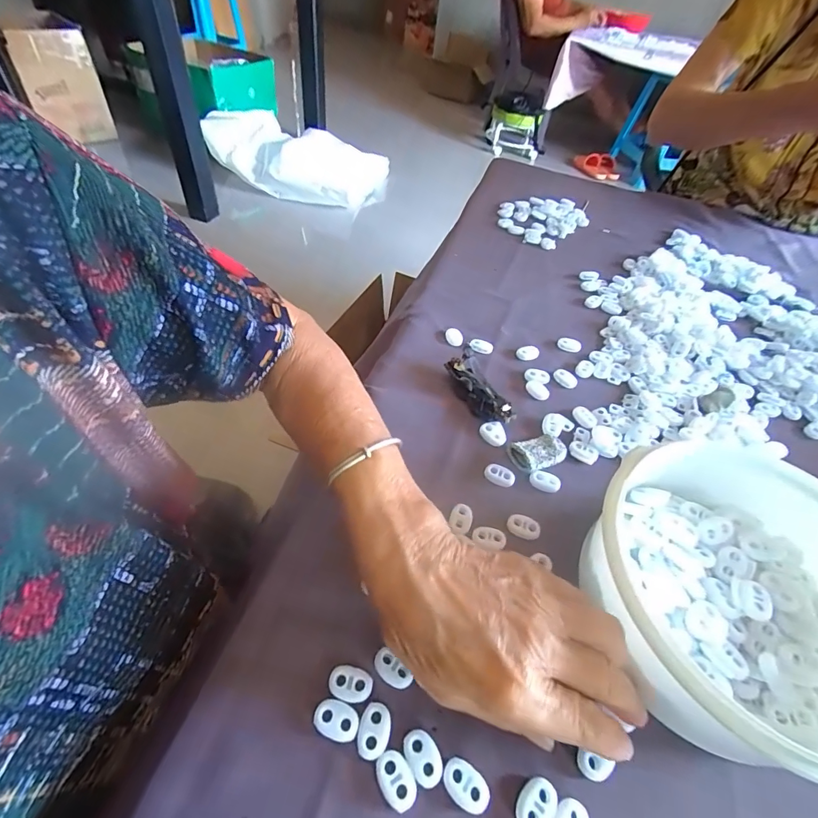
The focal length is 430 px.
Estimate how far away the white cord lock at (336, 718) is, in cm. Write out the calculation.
Edges: (313, 720), (359, 720)
Actual size ≈ 2.3 cm
Size in the image = 359 − 313 = 46 px
Distance = focal length × actual size ÷ size in the image = 430 × 2.3 ÷ 46 = 21.5 cm
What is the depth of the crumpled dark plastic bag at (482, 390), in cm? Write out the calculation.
Edges: (453, 357), (501, 422)
Actual size ≈ 6.9 cm
Size in the image = √((501 − 453)² + (422 − 357)²) = 81 px
Distance = focal length × actual size ÷ size in the image = 430 × 6.9 ÷ 81 = 36.6 cm
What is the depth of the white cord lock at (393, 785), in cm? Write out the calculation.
Edges: (382, 754), (409, 809)
Actual size ≈ 2.9 cm
Size in the image = √((409 − 382)² + (809 − 754)²) = 61 px
Distance = focal length × actual size ÷ size in the image = 430 × 2.9 ÷ 61 = 20.4 cm
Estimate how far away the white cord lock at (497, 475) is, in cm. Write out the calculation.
Edges: (484, 469), (514, 481)
Actual size ≈ 2.4 cm
Size in the image = √((514 − 484)² + (481 − 469)²) = 32 px
Distance = focal length × actual size ÷ size in the image = 430 × 2.4 ÷ 32 = 32.2 cm
